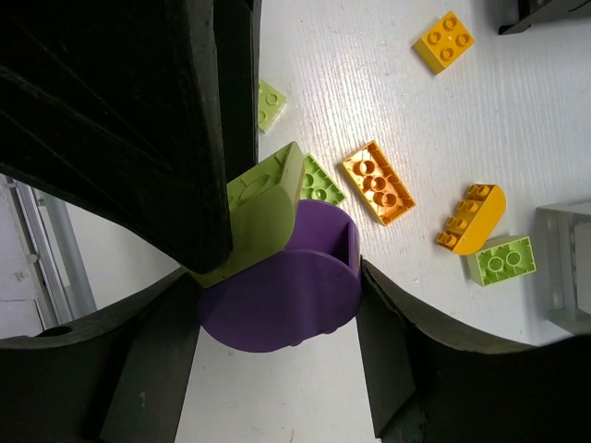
In this image, the depth of point 193,175 is roughly 8.8 cm.
Seen from the camera, point 187,413 lies further off than point 158,92 by about 26.4 cm.
Measured point to point, point 115,389 and point 158,92 are 6.1 cm apart.
Measured from the camera, point 572,302 is 31.6 cm away.
Point 269,183 lies at roughly 10.9 cm from the camera.
The scene depth at point 115,389 is 7.3 cm.
Seen from the camera, point 145,269 lies at a depth of 31.8 cm.
